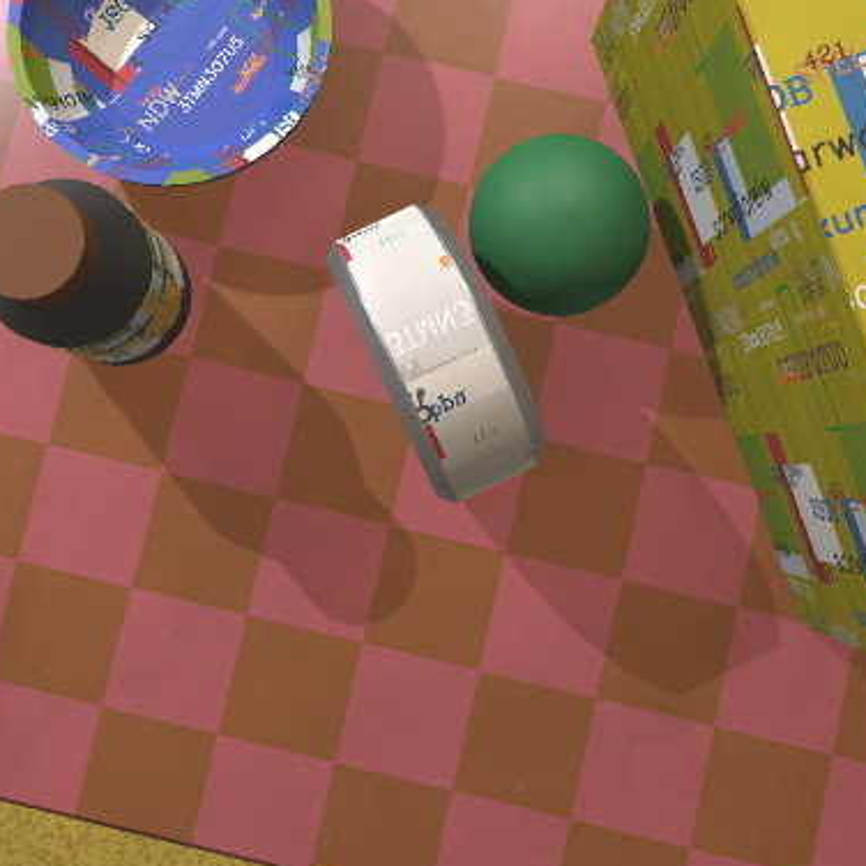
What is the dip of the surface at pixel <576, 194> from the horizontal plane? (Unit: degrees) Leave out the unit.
9
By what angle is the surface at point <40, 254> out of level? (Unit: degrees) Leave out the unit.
0
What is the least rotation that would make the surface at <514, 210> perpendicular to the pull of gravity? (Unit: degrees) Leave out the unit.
34
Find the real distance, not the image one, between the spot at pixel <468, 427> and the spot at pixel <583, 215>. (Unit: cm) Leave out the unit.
7
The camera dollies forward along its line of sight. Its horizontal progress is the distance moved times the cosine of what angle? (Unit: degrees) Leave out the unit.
88
